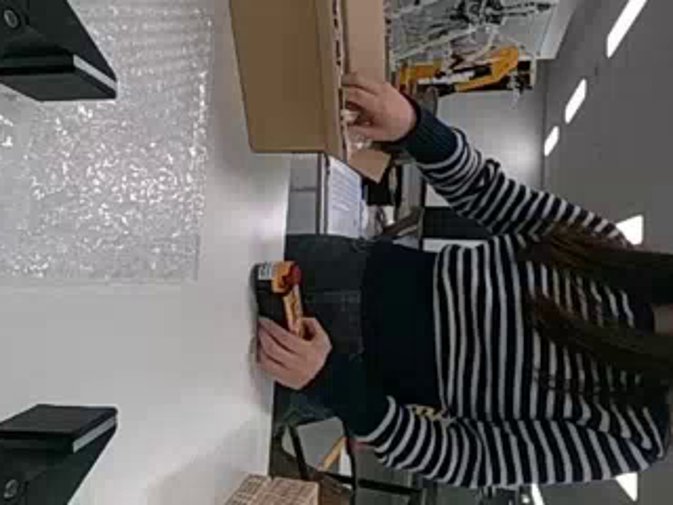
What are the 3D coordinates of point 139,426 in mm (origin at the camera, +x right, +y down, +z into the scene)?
(-171, 151, 393)

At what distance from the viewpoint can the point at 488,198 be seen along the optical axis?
81.9 centimetres

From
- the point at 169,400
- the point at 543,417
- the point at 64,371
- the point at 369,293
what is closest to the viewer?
the point at 64,371

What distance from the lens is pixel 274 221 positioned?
65.9 centimetres

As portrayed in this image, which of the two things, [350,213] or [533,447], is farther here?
[350,213]

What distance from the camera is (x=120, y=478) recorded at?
373 mm

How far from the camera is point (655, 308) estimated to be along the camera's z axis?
0.736 m

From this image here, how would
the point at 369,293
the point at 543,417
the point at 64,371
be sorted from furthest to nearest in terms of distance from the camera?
1. the point at 369,293
2. the point at 543,417
3. the point at 64,371

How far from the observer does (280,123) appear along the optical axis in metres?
0.541

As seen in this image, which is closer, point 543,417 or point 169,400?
point 169,400

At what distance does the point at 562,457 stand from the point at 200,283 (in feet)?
1.894

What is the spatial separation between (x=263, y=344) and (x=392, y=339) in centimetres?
27.1

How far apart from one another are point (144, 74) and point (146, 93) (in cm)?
1.5

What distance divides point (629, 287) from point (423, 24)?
473.2 cm

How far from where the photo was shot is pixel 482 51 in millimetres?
4683

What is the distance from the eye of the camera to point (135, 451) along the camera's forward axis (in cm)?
39.1

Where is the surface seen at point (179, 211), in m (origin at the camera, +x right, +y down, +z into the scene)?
(-0.142, -0.037, 0.412)

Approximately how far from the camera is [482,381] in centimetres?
74.0

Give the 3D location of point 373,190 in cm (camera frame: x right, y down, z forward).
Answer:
(13.6, -23.1, 170.2)

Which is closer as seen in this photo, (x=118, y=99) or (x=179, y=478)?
(x=118, y=99)

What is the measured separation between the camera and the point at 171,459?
17.36 inches

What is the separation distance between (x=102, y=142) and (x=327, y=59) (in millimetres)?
255

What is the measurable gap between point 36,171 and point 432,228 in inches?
312.13
